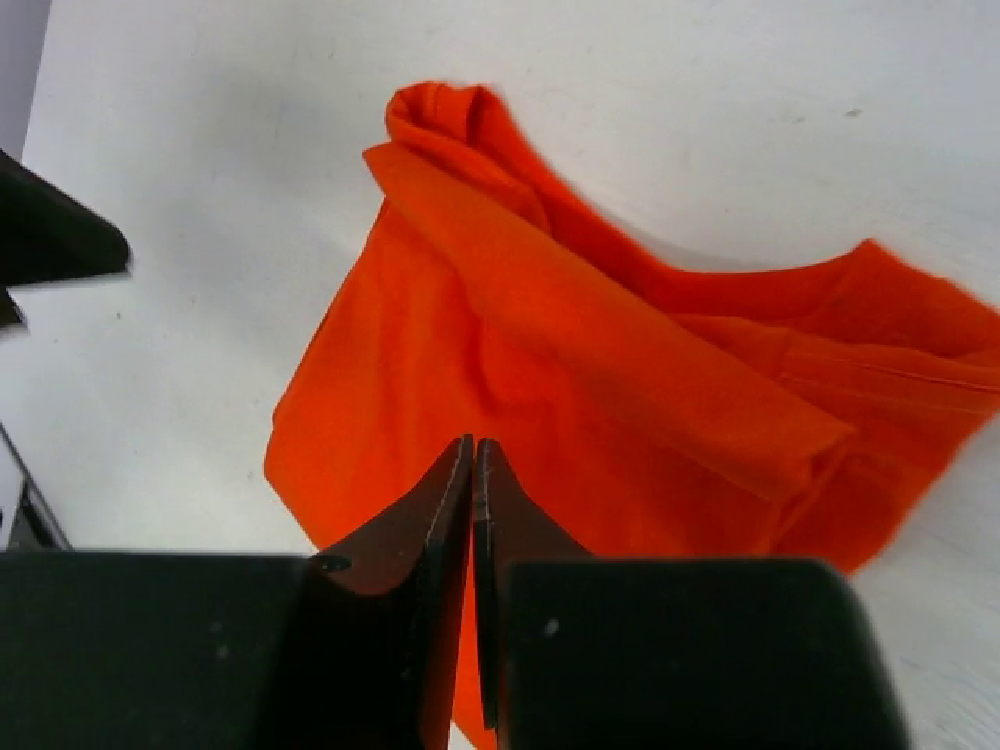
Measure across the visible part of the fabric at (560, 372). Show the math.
True size ~ 23.3 cm
Endpoints: (338, 295), (918, 498)
Apparent size = sqrt((918 - 338)**2 + (498 - 295)**2) = 614 px
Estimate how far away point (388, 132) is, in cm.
27.2
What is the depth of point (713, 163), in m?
0.211
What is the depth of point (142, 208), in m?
0.442
